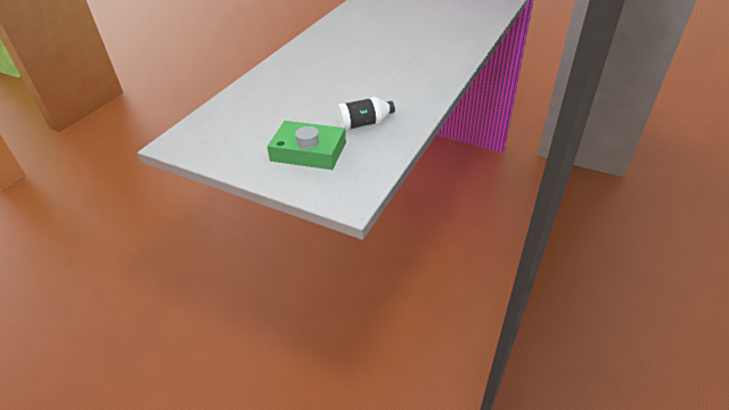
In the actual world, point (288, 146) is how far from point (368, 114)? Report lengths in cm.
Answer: 20.8
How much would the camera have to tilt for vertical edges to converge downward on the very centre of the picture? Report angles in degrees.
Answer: 47
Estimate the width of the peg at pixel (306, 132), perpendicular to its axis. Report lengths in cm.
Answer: 4.9
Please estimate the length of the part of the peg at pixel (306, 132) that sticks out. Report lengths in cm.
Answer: 2.6
